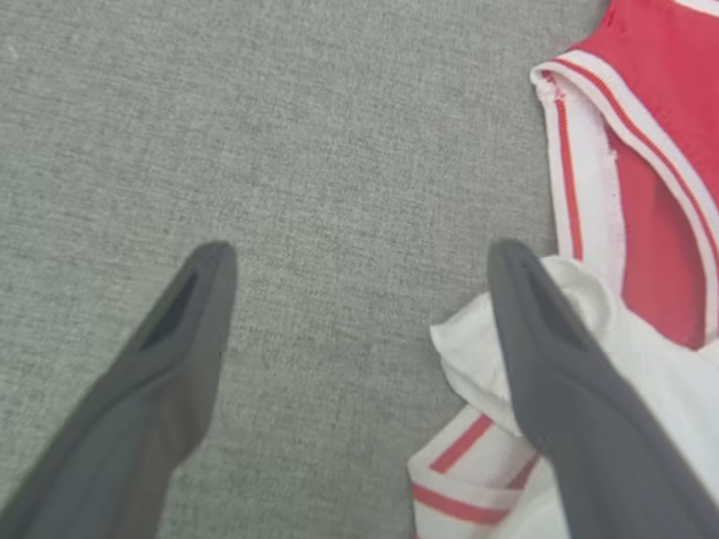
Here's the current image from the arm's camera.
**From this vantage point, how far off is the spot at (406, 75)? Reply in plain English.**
The spot at (406, 75) sits 8.4 inches from the camera.

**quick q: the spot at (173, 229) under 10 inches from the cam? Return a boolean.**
True

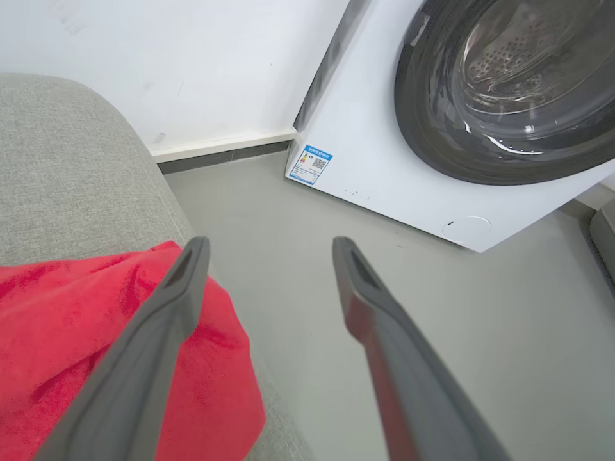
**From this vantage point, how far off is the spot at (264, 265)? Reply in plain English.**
The spot at (264, 265) sits 25.1 inches from the camera.

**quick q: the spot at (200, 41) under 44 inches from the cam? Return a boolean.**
True

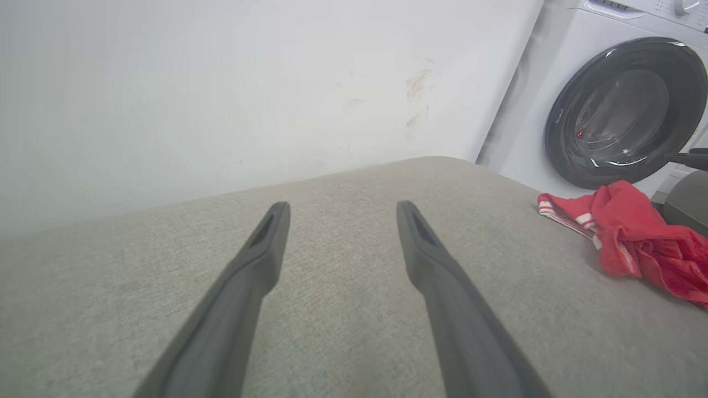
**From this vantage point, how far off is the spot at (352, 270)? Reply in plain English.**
The spot at (352, 270) sits 8.3 inches from the camera.

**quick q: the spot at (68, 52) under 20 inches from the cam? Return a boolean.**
True

